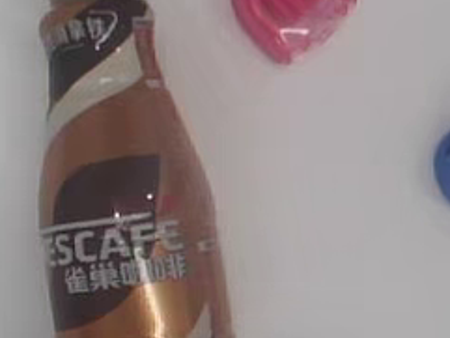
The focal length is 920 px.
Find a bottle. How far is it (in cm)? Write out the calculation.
Location: (127, 215)
Edges: (41, 190), (200, 166)
Apparent size = sqrt((200 - 41)^2 + (190 - 166)^2) = 161 px
Real size: about 5.1 cm
Depth = focal length * real size / apparent size = 920 * 5.1 / 161 = 29.1 cm
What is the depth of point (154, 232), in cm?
27.4
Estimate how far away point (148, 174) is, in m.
0.277
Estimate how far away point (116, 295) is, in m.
0.274
